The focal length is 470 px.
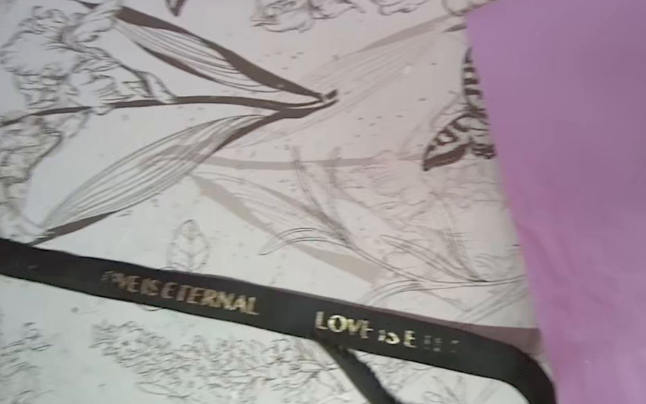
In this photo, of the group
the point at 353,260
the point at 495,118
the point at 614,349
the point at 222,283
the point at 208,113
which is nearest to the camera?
the point at 614,349

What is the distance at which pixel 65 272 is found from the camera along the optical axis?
371 mm

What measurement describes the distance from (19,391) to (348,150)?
27.1 cm

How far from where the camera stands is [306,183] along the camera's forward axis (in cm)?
33.0

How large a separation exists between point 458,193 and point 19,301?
31.6cm

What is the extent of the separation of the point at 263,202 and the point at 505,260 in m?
0.166

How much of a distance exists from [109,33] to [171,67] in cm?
6.2

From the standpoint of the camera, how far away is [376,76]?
0.330 meters

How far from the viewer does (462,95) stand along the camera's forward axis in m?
0.309

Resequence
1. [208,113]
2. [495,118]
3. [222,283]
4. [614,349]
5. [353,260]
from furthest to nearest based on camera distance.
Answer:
1. [208,113]
2. [222,283]
3. [353,260]
4. [495,118]
5. [614,349]

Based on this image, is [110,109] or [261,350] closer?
[261,350]

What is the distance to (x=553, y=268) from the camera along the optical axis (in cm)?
24.9

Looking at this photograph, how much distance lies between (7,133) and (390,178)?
0.298 meters

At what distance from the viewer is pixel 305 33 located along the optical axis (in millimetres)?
353

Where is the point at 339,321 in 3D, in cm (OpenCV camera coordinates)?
(1.3, 7.1, 30.3)

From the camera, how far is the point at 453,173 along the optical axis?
0.300m

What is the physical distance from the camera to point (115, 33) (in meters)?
0.402

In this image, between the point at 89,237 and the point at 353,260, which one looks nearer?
the point at 353,260

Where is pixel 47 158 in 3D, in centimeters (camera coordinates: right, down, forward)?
(-19.8, -2.9, 39.7)

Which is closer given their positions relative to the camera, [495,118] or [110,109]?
[495,118]

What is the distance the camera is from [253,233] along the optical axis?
334 millimetres

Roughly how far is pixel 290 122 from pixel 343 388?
0.561 feet

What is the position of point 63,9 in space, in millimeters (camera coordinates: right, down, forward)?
(-198, -142, 422)
